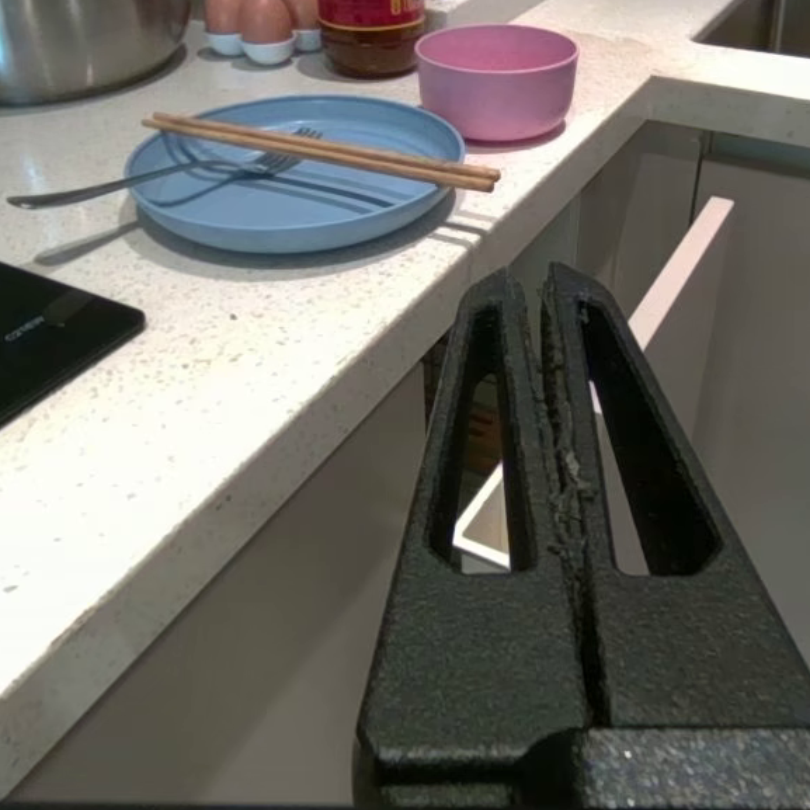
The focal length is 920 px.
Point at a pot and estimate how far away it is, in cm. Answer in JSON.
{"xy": [25, 10], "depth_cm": 63.3}
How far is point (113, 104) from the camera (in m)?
0.69
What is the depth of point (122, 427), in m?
0.39
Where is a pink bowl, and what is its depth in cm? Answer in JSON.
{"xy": [480, 101], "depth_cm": 60.5}
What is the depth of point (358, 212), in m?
0.54
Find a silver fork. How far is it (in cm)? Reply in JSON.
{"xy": [268, 164], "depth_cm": 57.6}
